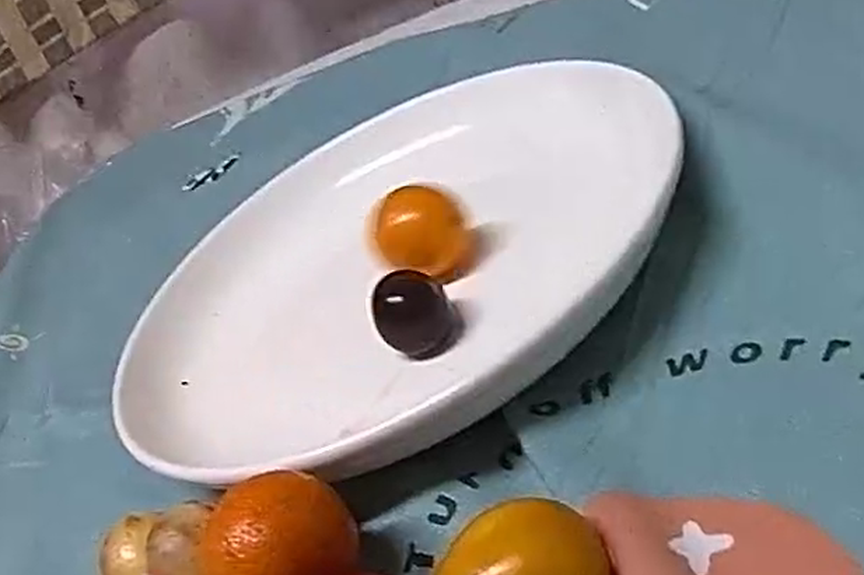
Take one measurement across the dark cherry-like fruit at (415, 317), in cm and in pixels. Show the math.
Real span ≈ 3.3 cm
Opposite edges: (388, 273), (437, 354)
Span in the image = sqrt((437 - 388)^2 + (354 - 273)^2) = 95 px
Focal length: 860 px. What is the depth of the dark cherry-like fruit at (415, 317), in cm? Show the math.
Distance = focal length * real span / span in the image = 860 * 3.3 / 95 = 29.9 cm
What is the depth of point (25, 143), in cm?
129.1
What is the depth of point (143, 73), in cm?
120.8
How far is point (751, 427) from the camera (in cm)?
22.8
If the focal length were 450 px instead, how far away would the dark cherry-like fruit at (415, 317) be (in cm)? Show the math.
Distance = focal length * real span / span in the image = 450 * 3.3 / 95 = 15.6 cm
